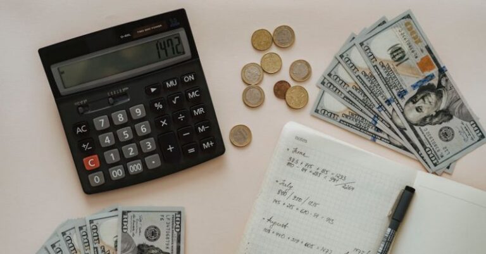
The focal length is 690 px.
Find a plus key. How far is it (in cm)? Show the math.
Position in the image: (169, 147)
Endpoints: (165, 133), (174, 161)
Span in pixels = sqrt((174 - 165)^2 + (161 - 133)^2) = 29 px
True span ≈ 3.0 cm
Depth = focal length * true span / span in pixels = 690 * 3.0 / 29 = 71.4 cm
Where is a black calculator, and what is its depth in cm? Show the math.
Position in the image: (133, 101)
Endpoints: (98, 31), (169, 173)
Span in pixels = sqrt((169 - 98)^2 + (173 - 31)^2) = 159 px
True span ≈ 16.1 cm
Depth = focal length * true span / span in pixels = 690 * 16.1 / 159 = 69.9 cm
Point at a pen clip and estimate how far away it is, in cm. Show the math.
Position in the image: (395, 204)
Endpoints: (388, 217), (402, 189)
Span in pixels = sqrt((402 - 388)^2 + (217 - 189)^2) = 31 px
True span ≈ 3.3 cm
Depth = focal length * true span / span in pixels = 690 * 3.3 / 31 = 73.5 cm
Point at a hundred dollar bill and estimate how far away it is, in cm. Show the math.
Position in the image: (421, 92)
Endpoints: (383, 26), (460, 156)
Span in pixels = sqrt((460 - 383)^2 + (156 - 26)^2) = 151 px
True span ≈ 15.8 cm
Depth = focal length * true span / span in pixels = 690 * 15.8 / 151 = 72.2 cm
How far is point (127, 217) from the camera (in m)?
0.713
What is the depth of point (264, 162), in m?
0.720
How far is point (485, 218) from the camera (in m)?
0.703
